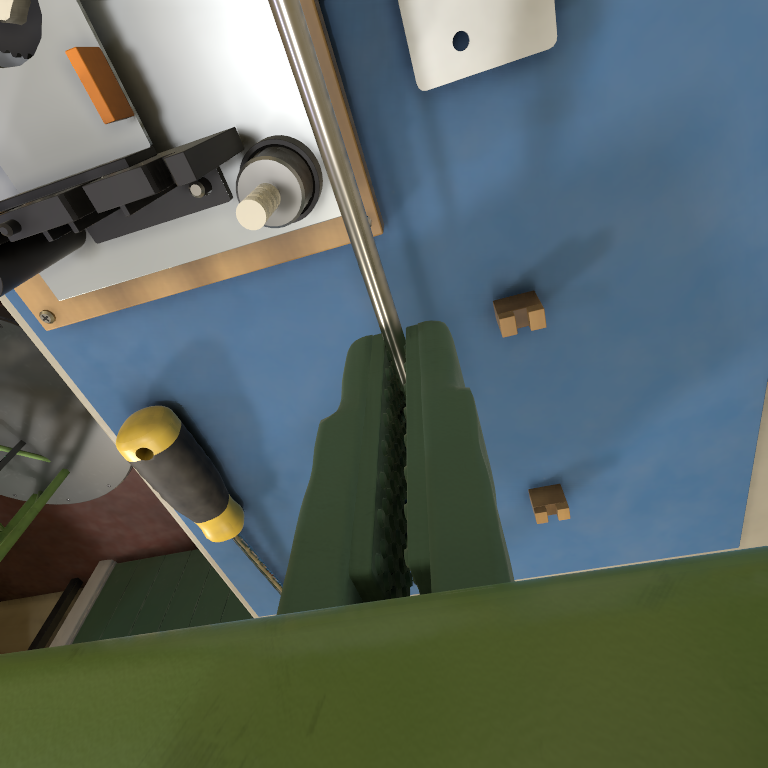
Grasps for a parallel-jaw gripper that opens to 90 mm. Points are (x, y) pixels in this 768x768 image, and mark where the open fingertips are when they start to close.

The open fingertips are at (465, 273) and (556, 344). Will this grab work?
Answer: Yes

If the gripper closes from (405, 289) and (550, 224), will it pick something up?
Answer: No

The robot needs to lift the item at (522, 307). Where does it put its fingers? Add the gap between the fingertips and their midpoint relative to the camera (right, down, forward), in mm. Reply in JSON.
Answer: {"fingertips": [[510, 276], [521, 337]], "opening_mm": 33, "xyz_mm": [63, -36, 234]}

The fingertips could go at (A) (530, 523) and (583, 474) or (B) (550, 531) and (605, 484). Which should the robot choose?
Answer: A

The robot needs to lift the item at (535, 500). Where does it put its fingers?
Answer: [[535, 472], [556, 519]]

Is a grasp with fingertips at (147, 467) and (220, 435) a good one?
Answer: Yes

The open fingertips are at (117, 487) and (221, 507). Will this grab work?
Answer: No

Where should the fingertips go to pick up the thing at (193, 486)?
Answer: [[114, 427], [228, 451]]

